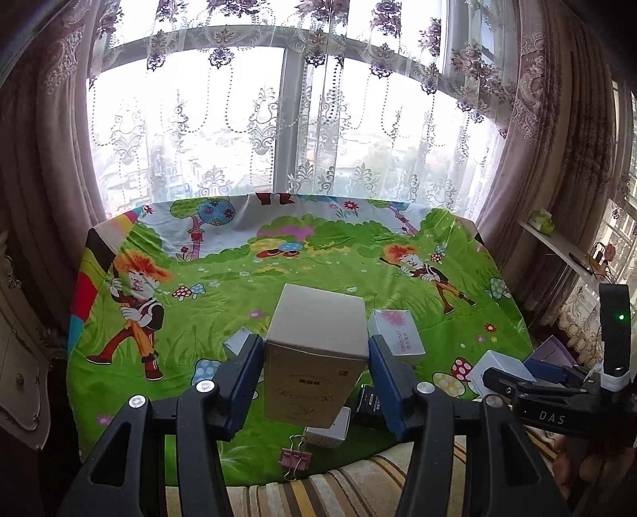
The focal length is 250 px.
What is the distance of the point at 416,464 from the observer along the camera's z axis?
1.76 inches

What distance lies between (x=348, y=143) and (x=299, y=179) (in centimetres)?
19.6

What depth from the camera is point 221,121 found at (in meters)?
0.534

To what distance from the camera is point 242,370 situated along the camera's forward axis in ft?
0.279

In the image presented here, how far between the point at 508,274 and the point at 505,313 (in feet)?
3.685

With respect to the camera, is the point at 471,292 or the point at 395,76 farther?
the point at 395,76

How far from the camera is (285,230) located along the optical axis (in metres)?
0.616

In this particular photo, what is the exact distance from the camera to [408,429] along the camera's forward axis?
6.0 centimetres

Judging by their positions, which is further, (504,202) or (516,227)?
(516,227)

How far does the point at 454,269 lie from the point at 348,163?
0.448 m

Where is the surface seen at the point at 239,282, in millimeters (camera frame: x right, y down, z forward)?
(-138, 13, 440)

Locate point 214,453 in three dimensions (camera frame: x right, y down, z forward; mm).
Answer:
(-27, 48, 49)

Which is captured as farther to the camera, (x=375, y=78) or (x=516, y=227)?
(x=516, y=227)

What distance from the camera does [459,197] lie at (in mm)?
913

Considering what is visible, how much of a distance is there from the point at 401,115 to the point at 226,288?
742mm

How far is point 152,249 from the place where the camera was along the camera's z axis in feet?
1.453

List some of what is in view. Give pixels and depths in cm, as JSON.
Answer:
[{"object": "pink binder clip", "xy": [295, 459], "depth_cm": 20.0}, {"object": "black box", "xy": [370, 402], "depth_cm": 24.1}, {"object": "tall tan carton", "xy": [317, 350], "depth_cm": 10.9}, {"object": "green cartoon tablecloth", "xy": [278, 254], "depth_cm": 53.6}]

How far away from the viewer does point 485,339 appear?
375mm
